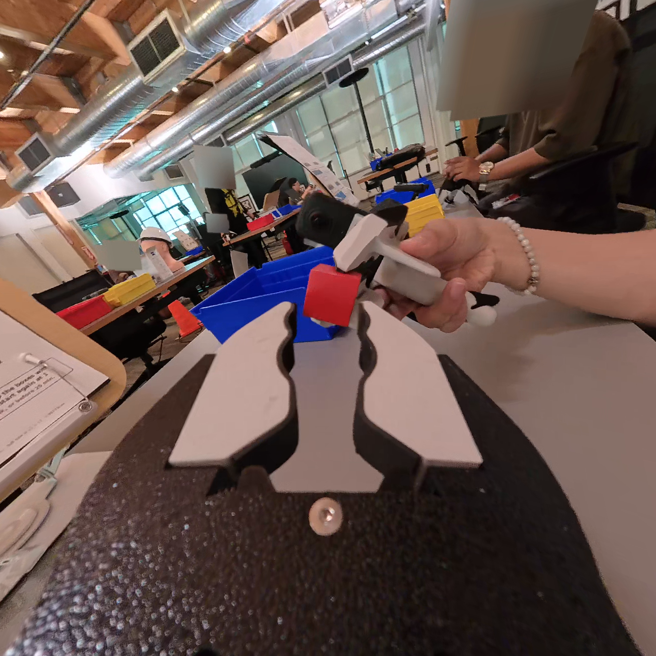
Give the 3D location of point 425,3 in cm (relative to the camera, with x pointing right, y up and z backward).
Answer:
(154.4, 514.7, -437.1)

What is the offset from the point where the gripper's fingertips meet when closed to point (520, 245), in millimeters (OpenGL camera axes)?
(173, 63, -104)

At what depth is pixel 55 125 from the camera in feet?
14.040

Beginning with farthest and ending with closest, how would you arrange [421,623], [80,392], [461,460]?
[80,392]
[461,460]
[421,623]

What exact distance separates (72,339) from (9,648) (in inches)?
11.20

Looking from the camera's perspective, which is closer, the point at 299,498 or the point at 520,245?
the point at 299,498

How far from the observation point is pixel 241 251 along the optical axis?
3618 millimetres

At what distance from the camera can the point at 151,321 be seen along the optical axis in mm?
2141

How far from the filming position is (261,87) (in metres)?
4.987

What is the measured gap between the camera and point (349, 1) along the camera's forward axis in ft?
12.717

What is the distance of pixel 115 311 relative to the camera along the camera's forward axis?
1531mm

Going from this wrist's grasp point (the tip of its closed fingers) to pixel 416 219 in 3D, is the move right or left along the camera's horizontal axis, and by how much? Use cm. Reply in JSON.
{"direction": "right", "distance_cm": 27.9}

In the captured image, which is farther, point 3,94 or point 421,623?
point 3,94

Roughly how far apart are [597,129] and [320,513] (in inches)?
47.63

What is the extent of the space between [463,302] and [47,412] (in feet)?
1.393

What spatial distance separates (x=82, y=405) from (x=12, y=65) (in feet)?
17.496

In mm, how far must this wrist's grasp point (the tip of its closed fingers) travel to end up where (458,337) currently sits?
249

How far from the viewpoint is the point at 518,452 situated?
0.208 feet

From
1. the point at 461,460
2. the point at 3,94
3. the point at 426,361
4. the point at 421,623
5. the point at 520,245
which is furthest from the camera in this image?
the point at 3,94

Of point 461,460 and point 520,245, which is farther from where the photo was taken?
point 520,245

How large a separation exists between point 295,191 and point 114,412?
4.146 meters

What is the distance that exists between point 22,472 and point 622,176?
1498 mm

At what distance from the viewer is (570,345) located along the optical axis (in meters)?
0.261

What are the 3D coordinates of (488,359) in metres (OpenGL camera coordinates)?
(0.167, -0.033, -0.286)

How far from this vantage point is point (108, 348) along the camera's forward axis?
1.842 m

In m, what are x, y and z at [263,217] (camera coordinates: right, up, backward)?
(-0.752, 1.283, -3.195)

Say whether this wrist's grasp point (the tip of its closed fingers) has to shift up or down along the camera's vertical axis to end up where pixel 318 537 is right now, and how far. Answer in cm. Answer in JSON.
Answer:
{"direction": "down", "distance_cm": 4.6}
